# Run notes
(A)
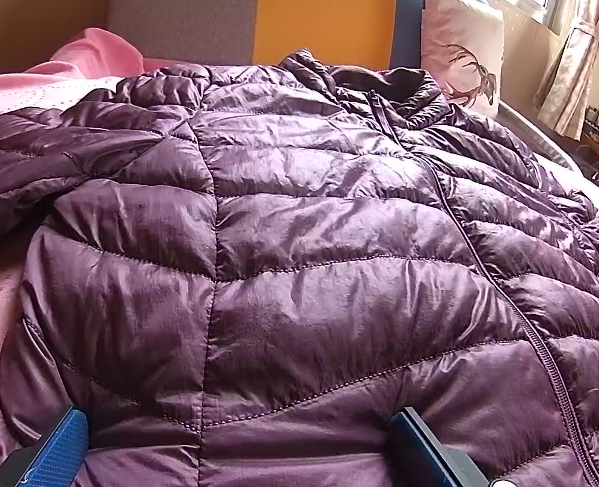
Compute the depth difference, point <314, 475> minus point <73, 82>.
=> -24.7 cm.
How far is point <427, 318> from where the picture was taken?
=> 12.5 cm.
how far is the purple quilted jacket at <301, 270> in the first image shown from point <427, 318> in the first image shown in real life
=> 4.9 cm.
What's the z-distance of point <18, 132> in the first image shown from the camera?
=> 16.7 cm.
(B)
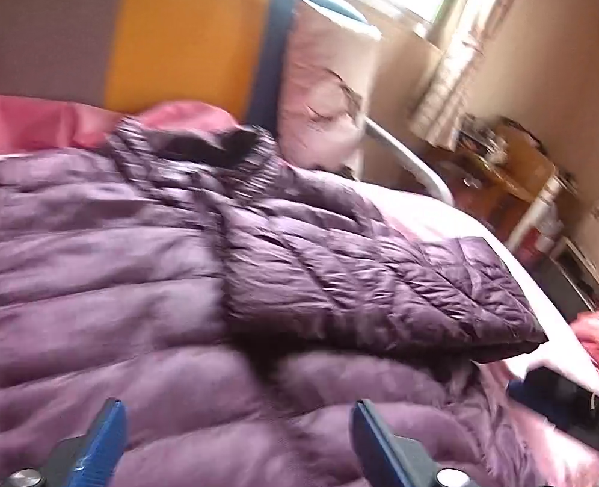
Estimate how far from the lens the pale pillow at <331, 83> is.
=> 91.1 cm.
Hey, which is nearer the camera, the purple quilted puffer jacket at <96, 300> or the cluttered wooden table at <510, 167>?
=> The purple quilted puffer jacket.
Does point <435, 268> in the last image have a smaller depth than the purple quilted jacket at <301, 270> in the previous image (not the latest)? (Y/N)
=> N.
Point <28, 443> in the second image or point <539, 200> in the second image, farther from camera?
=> Point <539, 200> in the second image.
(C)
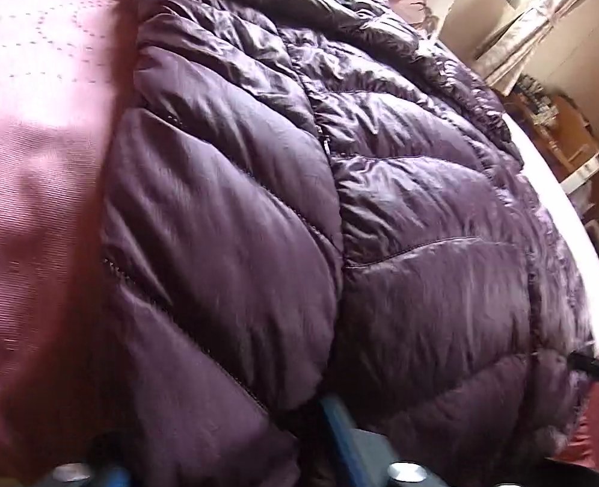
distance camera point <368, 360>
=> 9.2 cm.
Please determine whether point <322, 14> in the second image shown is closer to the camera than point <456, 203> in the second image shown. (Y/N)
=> Y.
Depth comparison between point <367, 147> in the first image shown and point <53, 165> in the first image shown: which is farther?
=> Point <367, 147> in the first image shown.
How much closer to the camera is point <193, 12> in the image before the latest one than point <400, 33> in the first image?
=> 11.3 cm.
